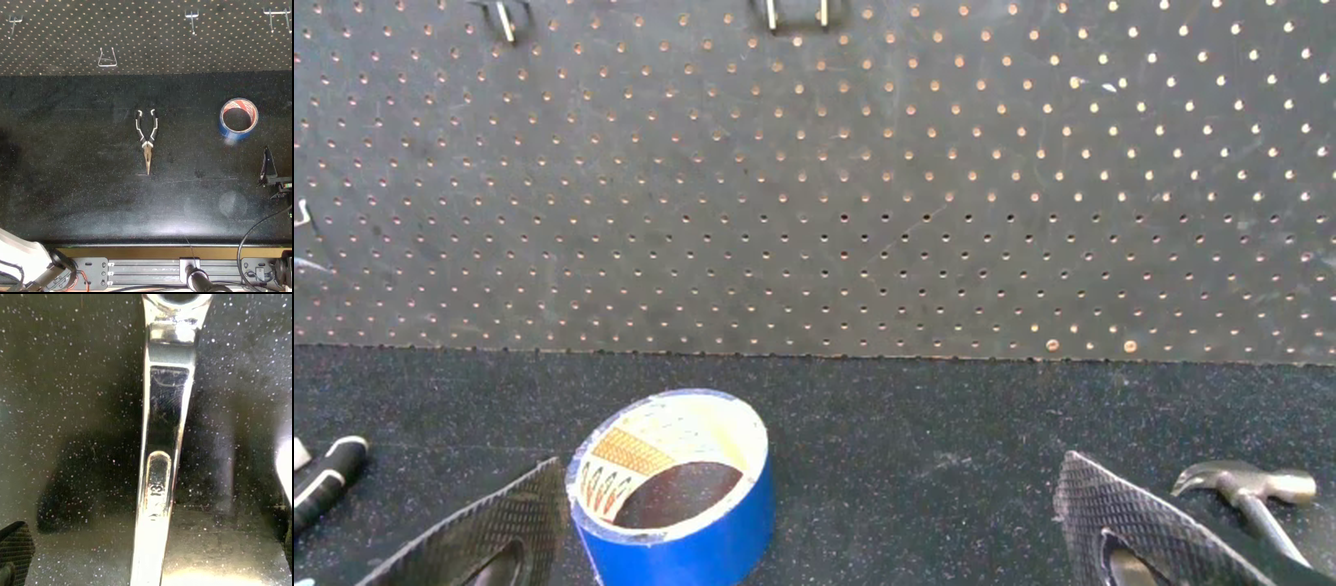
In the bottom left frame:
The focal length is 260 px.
Operator: What would it take, sideways and vertically, for the arm to point at the shiny steel wrench at (x=161, y=457), in mm? Roughly is fine. Say it as you would aloud.
Robot: Three millimetres right; twenty-seven millimetres up
Operator: Along the gripper's pointing direction, how far is the fingertip plane from the shiny steel wrench at (x=161, y=457), in mm? Roughly is fine. Say it as you would aloud.
Robot: Twelve millimetres
